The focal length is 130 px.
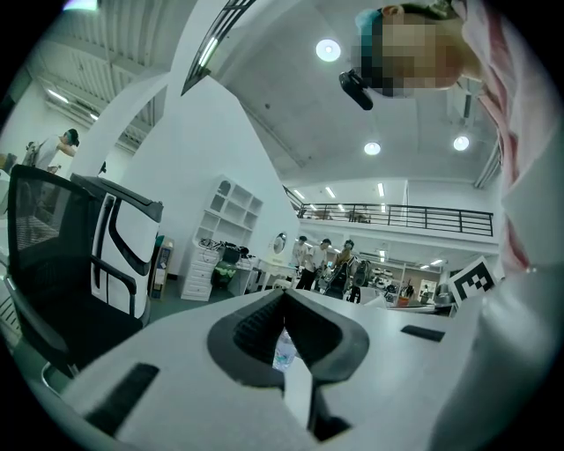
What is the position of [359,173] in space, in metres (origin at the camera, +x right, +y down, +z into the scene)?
(3.391, -2.217, 5.093)

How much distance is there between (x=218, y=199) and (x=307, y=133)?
505.9cm

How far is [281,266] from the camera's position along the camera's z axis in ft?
9.241

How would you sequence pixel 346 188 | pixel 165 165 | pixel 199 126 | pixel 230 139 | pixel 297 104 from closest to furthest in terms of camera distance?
pixel 165 165 → pixel 199 126 → pixel 230 139 → pixel 297 104 → pixel 346 188

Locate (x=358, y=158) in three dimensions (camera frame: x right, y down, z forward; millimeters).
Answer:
(3442, -2988, 5085)

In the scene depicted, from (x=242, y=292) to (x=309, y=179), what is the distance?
19.790 feet

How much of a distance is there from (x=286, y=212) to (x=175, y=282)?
2763 mm

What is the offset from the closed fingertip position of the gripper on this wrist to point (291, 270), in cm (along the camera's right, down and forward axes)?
(23.0, 105.1, 294.9)

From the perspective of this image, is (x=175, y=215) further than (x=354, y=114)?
No

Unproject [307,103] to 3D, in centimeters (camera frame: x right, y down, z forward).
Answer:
(91.6, -430.3, 367.9)

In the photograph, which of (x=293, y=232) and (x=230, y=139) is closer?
(x=230, y=139)

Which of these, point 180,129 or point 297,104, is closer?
point 180,129

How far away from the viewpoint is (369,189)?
588.8 centimetres

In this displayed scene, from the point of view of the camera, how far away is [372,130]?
3627 millimetres

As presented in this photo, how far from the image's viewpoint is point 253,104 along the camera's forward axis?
419.9cm

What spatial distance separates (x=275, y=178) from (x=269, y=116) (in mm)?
3867

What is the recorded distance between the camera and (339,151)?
17.051 feet

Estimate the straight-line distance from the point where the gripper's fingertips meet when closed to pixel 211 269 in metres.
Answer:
1.838

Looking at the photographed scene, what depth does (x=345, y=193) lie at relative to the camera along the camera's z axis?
672.0cm

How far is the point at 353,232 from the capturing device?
4294 millimetres

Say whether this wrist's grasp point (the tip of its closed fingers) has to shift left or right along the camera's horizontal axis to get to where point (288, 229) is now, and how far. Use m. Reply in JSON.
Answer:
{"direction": "right", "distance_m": 0.188}

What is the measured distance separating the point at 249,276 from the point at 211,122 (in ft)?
8.956

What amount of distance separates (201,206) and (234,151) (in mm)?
1183

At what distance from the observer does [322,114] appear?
388.7cm

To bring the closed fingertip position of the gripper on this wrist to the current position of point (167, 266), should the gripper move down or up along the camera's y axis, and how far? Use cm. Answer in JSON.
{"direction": "down", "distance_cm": 41.2}

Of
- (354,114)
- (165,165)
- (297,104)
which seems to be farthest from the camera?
(297,104)

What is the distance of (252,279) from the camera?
7.730 ft
